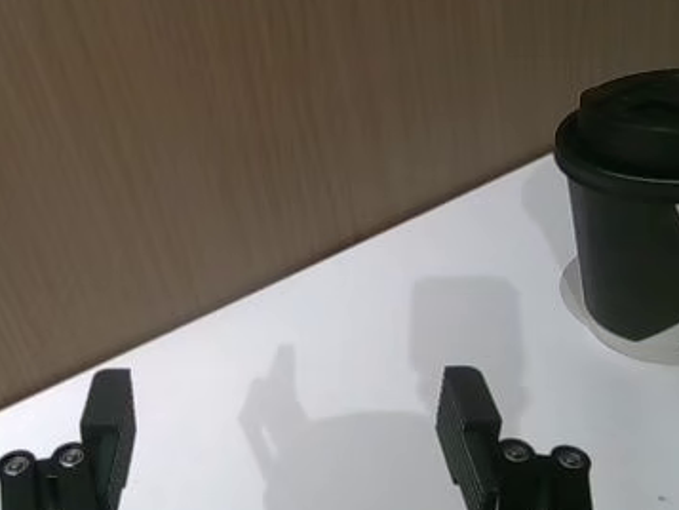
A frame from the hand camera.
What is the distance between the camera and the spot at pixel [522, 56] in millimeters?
~474 millimeters

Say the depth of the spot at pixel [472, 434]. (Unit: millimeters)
~162 millimeters

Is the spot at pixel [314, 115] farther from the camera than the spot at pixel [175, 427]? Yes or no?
Yes

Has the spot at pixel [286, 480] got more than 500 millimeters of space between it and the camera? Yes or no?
No

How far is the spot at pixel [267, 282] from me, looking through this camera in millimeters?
~436 millimeters

